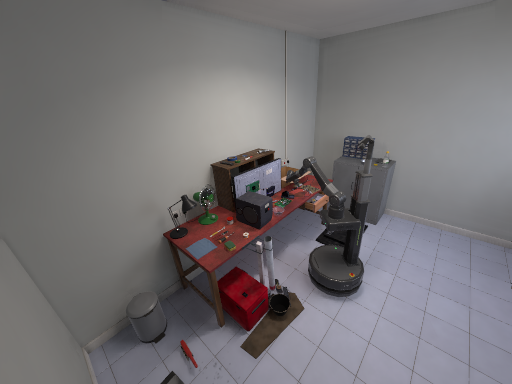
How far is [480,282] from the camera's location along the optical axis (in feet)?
7.225

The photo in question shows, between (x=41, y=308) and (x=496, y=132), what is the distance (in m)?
4.371

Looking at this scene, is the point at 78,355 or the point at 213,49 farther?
the point at 213,49

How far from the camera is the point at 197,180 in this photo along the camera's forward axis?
2.202 metres

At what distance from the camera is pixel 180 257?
2.287 meters

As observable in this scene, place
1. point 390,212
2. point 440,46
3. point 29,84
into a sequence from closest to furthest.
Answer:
point 29,84, point 440,46, point 390,212

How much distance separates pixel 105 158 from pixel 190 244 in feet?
3.105

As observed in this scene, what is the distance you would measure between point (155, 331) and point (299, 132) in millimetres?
3135

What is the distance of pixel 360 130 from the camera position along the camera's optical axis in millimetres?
3272

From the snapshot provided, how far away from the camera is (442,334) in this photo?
1.776 meters

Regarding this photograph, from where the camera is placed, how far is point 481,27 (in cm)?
216.0

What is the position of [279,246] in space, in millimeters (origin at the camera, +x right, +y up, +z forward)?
(324, -751, 2900)

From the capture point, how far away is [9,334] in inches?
31.44

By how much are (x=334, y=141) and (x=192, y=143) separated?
2537mm

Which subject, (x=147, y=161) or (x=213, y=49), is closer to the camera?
(x=147, y=161)

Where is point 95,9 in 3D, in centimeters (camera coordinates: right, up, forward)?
(-101.0, 114.8, 132.4)

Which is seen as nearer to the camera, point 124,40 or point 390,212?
point 124,40

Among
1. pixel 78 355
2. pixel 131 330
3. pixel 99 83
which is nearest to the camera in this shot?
pixel 99 83

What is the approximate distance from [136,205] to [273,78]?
7.117 feet

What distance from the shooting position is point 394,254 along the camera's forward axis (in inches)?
103.70

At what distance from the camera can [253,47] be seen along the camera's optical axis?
2.311 metres

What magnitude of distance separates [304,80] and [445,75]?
1.674m

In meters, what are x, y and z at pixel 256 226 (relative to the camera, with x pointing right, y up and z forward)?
(0.005, -0.330, 2.015)
